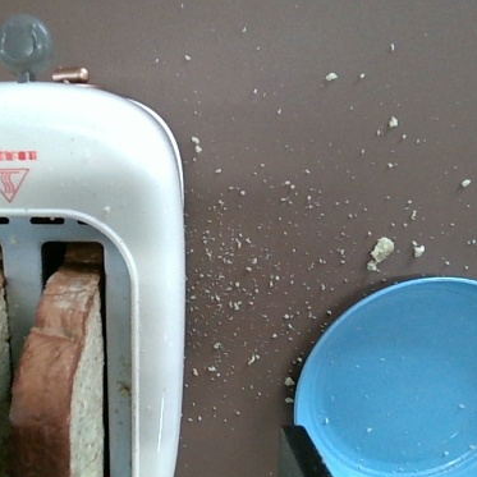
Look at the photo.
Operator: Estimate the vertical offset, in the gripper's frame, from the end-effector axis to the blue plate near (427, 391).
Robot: Down: 6.8 cm.
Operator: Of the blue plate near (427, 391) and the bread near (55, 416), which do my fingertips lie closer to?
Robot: The bread.
